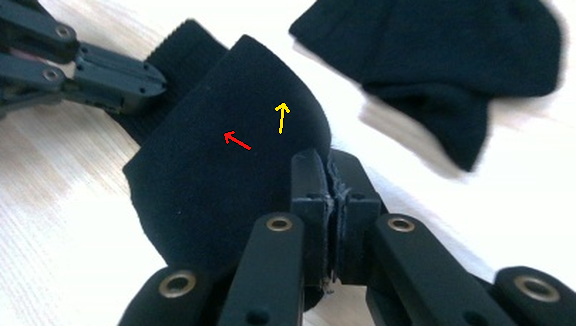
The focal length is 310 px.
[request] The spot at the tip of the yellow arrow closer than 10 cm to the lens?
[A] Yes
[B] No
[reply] B
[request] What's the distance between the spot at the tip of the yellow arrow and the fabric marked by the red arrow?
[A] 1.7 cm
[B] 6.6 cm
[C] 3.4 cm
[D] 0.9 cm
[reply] C
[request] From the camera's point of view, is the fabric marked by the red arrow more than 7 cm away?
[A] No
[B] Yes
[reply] B
